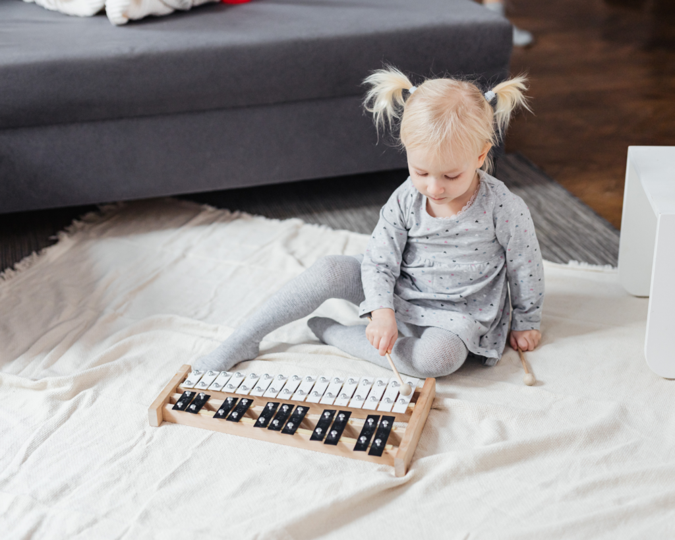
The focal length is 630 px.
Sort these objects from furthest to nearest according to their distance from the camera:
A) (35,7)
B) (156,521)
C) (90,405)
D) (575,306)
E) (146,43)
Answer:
1. (35,7)
2. (146,43)
3. (575,306)
4. (90,405)
5. (156,521)

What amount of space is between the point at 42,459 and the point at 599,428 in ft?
2.55

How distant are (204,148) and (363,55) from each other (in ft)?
1.41

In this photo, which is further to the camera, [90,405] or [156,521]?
[90,405]

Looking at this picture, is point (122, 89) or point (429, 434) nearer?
point (429, 434)

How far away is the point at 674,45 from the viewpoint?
2.76 metres

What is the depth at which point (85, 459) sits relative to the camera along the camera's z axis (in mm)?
893

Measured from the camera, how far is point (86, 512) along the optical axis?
31.8 inches

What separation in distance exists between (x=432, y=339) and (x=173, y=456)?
0.41m

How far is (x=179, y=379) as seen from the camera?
0.99m

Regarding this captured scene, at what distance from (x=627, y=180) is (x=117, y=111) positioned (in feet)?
3.50

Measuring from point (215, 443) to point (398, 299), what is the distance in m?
0.36

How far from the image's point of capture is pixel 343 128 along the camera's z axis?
61.1 inches

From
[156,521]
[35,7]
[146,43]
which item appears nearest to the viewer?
[156,521]

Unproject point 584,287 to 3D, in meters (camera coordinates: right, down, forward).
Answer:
(0.48, 0.03, 1.24)

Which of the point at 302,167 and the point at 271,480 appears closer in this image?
the point at 271,480

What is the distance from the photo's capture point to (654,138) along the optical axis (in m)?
1.92

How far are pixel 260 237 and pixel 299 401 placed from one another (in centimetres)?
65

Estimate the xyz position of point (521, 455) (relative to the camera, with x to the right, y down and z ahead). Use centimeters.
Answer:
(25, 25, 85)

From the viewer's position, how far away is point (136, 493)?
83cm

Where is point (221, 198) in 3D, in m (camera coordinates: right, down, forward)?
(-0.31, -0.19, 1.71)

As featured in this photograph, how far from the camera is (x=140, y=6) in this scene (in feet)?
4.96

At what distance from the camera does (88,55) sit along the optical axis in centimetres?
135
